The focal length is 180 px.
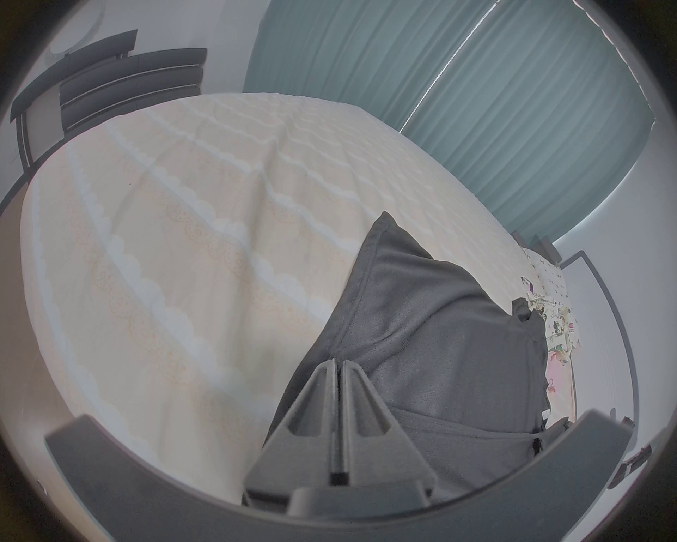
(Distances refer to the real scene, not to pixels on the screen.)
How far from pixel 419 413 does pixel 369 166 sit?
385 mm

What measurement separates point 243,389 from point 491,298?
0.41m

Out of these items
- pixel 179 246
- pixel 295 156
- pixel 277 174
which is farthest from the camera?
pixel 295 156

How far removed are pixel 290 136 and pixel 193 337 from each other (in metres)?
0.33

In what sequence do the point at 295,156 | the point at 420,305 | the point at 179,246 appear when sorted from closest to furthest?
the point at 179,246, the point at 420,305, the point at 295,156

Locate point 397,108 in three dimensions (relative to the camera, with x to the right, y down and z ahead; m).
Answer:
(0.447, -1.186, 1.021)

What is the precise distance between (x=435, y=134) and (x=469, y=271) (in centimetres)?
131.9

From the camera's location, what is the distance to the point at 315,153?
268mm

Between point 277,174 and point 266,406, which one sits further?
point 277,174

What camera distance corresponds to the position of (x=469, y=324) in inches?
7.80

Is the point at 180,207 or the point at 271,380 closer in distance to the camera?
the point at 271,380

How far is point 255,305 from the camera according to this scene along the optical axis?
4.61 inches

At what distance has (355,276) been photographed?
0.526ft

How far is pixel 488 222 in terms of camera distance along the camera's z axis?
716 millimetres

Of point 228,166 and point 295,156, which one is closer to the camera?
point 228,166

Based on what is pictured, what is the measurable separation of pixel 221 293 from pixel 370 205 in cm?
21.2

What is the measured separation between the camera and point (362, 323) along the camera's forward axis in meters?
0.14

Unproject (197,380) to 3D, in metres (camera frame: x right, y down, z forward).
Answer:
(-0.078, 0.062, 0.079)

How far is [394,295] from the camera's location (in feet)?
0.53

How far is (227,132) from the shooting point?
0.706 feet

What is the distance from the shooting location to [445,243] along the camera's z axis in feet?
0.99

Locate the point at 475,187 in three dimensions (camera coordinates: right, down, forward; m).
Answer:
(1.089, -0.650, 1.145)

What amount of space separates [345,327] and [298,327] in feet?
0.11
